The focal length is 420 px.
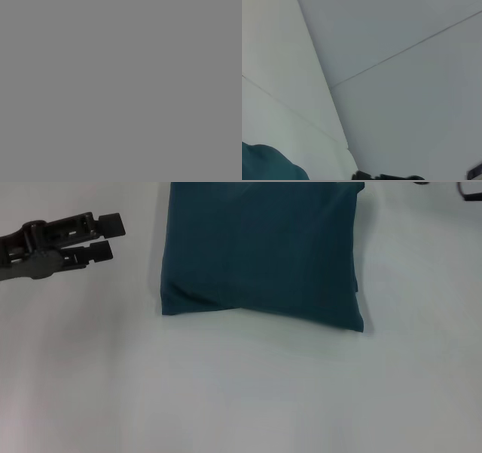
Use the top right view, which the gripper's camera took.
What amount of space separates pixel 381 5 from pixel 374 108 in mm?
273

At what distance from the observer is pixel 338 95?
3.473ft

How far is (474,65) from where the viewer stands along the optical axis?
0.983 metres

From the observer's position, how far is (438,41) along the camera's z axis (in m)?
1.028

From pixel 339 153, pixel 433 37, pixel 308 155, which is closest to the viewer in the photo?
pixel 308 155

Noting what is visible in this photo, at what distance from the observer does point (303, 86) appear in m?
0.839

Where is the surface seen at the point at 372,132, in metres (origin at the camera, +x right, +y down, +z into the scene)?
(0.024, 0.102, 1.001)

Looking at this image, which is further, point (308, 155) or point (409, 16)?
point (409, 16)

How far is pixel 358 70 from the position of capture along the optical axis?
1066 mm

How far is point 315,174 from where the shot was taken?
665mm

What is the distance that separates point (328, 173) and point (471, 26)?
1.673ft

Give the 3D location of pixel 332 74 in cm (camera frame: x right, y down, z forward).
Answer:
(-7.5, -3.9, 108.3)

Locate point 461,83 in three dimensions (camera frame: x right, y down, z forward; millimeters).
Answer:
(224, -13, 977)

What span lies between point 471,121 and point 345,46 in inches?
14.60

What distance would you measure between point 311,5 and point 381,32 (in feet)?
0.733

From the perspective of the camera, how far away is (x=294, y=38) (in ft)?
3.120

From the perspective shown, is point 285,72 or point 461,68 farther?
point 461,68

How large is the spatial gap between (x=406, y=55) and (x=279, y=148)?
0.542m

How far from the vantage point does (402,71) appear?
103.1 cm

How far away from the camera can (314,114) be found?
32.49 inches

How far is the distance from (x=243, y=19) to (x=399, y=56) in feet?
1.517

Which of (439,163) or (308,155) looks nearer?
(308,155)

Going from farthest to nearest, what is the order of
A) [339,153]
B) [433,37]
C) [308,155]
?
[433,37] > [339,153] > [308,155]
